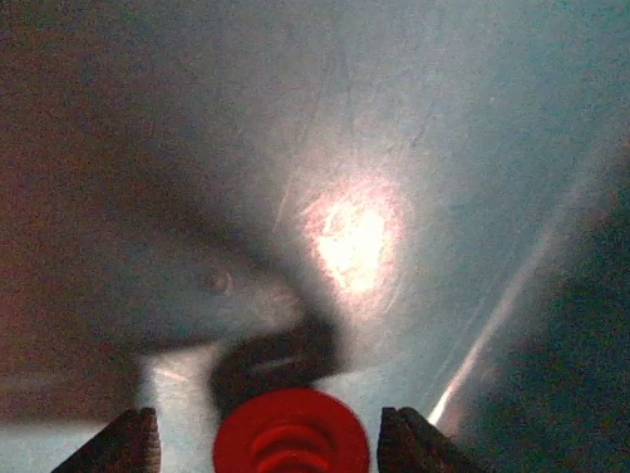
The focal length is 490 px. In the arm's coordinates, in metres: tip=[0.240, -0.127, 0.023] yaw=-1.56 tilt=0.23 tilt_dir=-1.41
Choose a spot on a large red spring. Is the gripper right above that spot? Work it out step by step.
Large red spring: at (293, 468)
Where the gripper would land: (266, 430)
Error right in the image ≈ 0.003 m
Error up in the image ≈ -0.003 m
Image right, in the arm's axes = (cos(yaw), sin(yaw)) = (cos(-1.56), sin(-1.56)) = (0.011, -1.000)
Image up, in the arm's axes = (-sin(yaw), cos(yaw)) = (1.000, 0.011)
Move = error right * image right + error up * image up = 0.003 * (0.011, -1.000) + (-0.003) * (1.000, 0.011) = (-0.003, -0.003) m
Goal = tip + move = (0.240, -0.127) + (-0.003, -0.003) = (0.237, -0.130) m
Length of the move = sqrt((-0.003)^2 + (-0.003)^2) = 0.004 m
Lined up (within 0.02 m)? 0.004 < 0.02, so yes
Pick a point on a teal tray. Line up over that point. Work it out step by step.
Teal tray: at (380, 102)
Where the gripper would land: (266, 430)
Error right in the image ≈ 0.023 m
Error up in the image ≈ 0.060 m
Image right, in the arm's axes = (cos(yaw), sin(yaw)) = (cos(-1.56), sin(-1.56)) = (0.011, -1.000)
Image up, in the arm's axes = (-sin(yaw), cos(yaw)) = (1.000, 0.011)
Move = error right * image right + error up * image up = 0.023 * (0.011, -1.000) + 0.060 * (1.000, 0.011) = (0.060, -0.022) m
Goal = tip + move = (0.240, -0.127) + (0.060, -0.022) = (0.300, -0.149) m
Length of the move = sqrt(0.060^2 + (-0.022)^2) = 0.064 m
Lined up before the move (within 0.02 m)? 0.064 >= 0.02, so no
